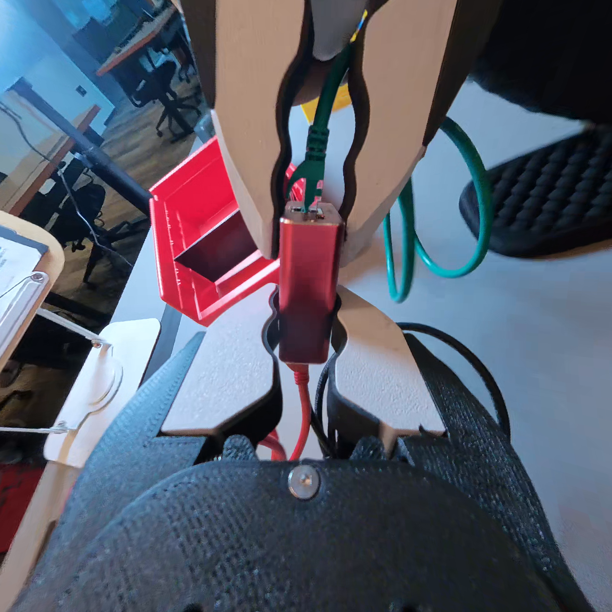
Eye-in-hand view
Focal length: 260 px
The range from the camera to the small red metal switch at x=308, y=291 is 10 cm.
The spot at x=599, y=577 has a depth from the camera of 16 cm.
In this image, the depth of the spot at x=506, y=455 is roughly 6 cm.
